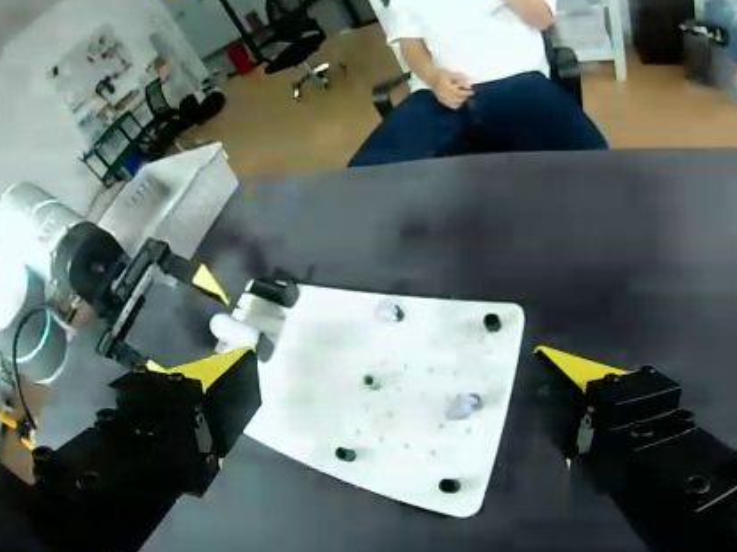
<question>distance from camera to pixel <675, 368>? Use meters.</question>
<answer>0.184 meters.</answer>
<question>Guess how far pixel <402, 80> is from the lens. Use meters.</question>
<answer>1.031 meters.</answer>
<question>How far is pixel <98, 244> from where the picture was taken? Use meters.</question>
<answer>0.285 meters.</answer>
